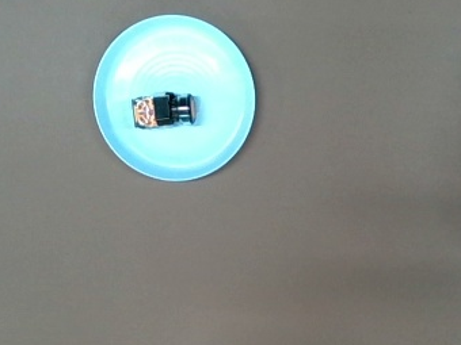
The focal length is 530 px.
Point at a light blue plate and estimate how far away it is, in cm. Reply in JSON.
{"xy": [179, 56], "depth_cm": 60.1}
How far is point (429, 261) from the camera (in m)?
0.653
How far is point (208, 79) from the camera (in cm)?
60.6
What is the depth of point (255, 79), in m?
0.611
